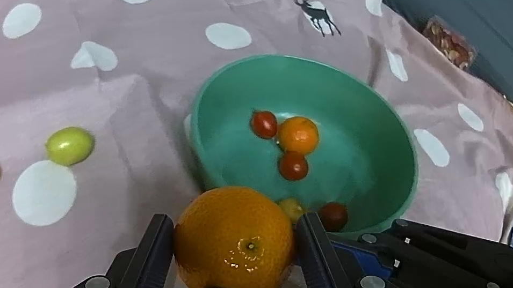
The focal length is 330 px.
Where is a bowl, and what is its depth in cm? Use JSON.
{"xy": [364, 160], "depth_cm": 34.2}
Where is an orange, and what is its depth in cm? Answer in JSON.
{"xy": [233, 240], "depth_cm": 10.2}
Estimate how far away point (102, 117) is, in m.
0.33
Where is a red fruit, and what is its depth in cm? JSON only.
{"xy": [293, 162], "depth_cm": 31.5}
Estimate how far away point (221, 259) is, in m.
0.10
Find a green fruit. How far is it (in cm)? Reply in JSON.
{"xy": [69, 145], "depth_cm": 28.1}
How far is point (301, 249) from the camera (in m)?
0.11
